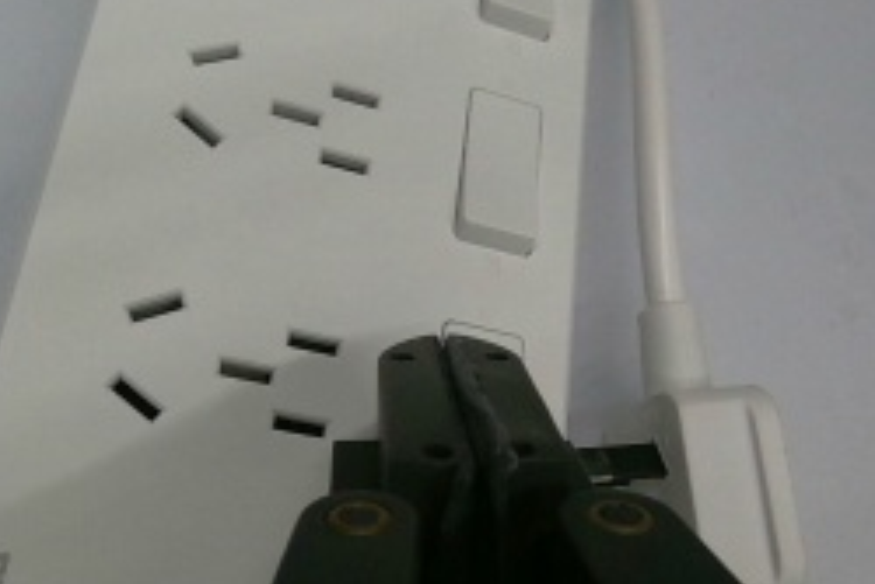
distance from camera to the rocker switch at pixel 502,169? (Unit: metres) about 0.128m
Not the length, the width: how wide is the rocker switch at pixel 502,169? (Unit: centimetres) about 1.3cm
